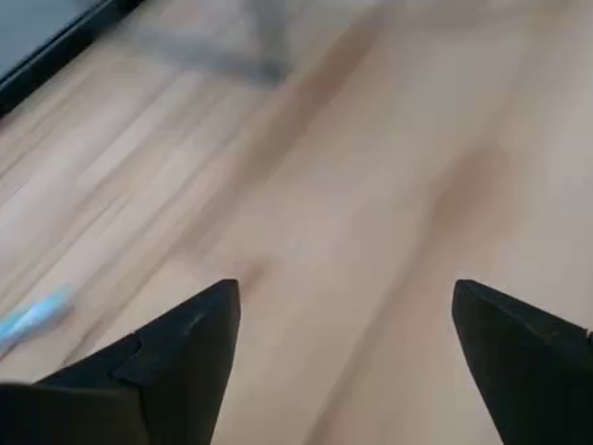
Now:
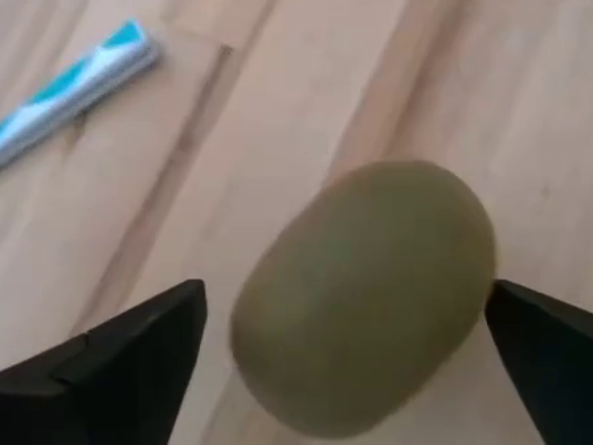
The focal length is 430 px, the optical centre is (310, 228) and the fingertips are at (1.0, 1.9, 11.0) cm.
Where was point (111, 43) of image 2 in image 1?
[43, 304]
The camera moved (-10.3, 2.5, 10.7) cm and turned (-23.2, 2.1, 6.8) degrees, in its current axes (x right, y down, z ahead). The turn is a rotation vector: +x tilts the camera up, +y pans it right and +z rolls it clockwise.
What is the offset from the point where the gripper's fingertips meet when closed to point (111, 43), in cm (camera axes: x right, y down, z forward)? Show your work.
Match in image 1: (43, 304)
Lens distortion: small
With the camera's turn undone = (43, 304) rotated by (23.2, -2.1, -6.8) degrees = (22, 161)
Disparity in y = 161 - 43 = 118 px
Pixels from centre = 161 - 228 = -67 px
Depth = (focal length * move down - pixels from centre * move ahead) / disparity = (430 * 2.5 - (-67) * 10.7) / 118 = (1075 - (-716.9)) / 118 = 1791.9 / 118 = 15.2 cm
Right of the camera = (x - centre x) * depth / focal length = (111 - 310) * 15.2 / 430 = -7.0 cm
Down from the camera = (y - centre y) * depth / focal length = (43 - 228) * 15.2 / 430 = -6.5 cm
Offset = (right, down, depth) - fingertips = (-7.0, -6.5, 15.2) - (1.0, 1.9, 11.0) = (-8.0, -8.4, 4.2) cm
Would the fingertips close on that exact spot? no
